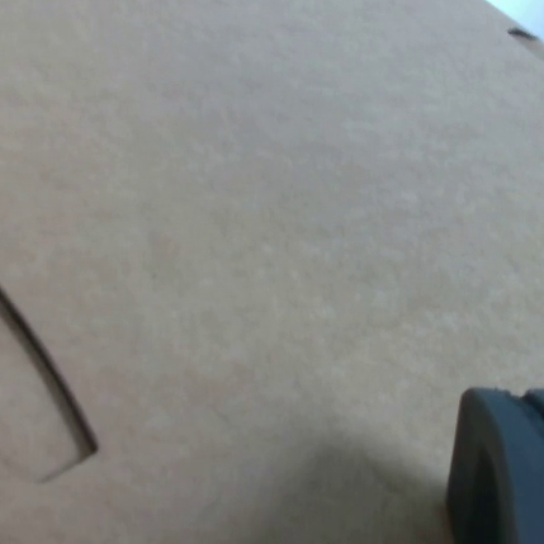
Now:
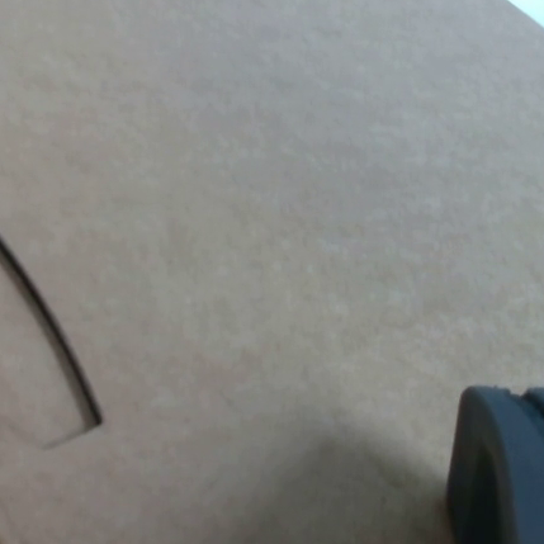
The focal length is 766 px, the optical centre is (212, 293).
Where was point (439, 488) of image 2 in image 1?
moved
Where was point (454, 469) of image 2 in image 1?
on the gripper
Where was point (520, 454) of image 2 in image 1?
on the gripper
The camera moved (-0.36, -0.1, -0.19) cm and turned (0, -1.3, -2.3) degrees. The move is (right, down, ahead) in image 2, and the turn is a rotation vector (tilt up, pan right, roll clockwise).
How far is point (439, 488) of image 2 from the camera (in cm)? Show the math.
In image 1: it moved, so can't triangulate
Depth ≈ 11.8 cm
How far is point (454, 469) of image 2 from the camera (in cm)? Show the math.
In image 1: it moves with the camera, so can't triangulate
Depth ≈ 11.4 cm
